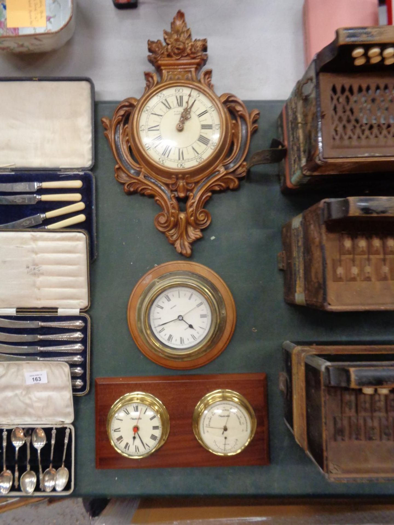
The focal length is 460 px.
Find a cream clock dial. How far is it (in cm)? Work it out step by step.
Position in the image: (179, 127)
Edges: (169, 167), (189, 88)
Span in pixels = √((189 - 169)² + (167 - 88)²) = 81 px
True span ≈ 14.5 cm
Distance from the camera = focal length × true span / span in pixels = 460 × 14.5 / 81 = 82.3 cm
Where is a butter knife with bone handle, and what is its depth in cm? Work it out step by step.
Position in the image: (65, 222)
Edges: (37, 229), (85, 216)
Span in pixels = √((85 - 37)² + (229 - 216)²) = 50 px
True span ≈ 9.0 cm
Distance from the camera = focal length × true span / span in pixels = 460 × 9.0 / 50 = 82.8 cm
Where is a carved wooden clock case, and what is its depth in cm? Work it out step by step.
Position in the image: (179, 136)
Edges: (179, 10), (184, 254)
Span in pixels = √((184 - 179)² + (254 - 10)²) = 244 px
True span ≈ 43.7 cm
Distance from the camera = focal length × true span / span in pixels = 460 × 43.7 / 244 = 82.4 cm
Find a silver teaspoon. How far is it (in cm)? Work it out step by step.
Position in the image: (50, 470)
Edges: (48, 491), (54, 426)
Span in pixels = √((54 - 48)² + (491 - 426)²) = 65 px
True span ≈ 11.6 cm
Distance from the camera = focal length × true span / span in pixels = 460 × 11.6 / 65 = 82.1 cm
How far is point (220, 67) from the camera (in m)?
0.88
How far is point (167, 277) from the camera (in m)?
0.82
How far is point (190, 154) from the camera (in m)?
0.82
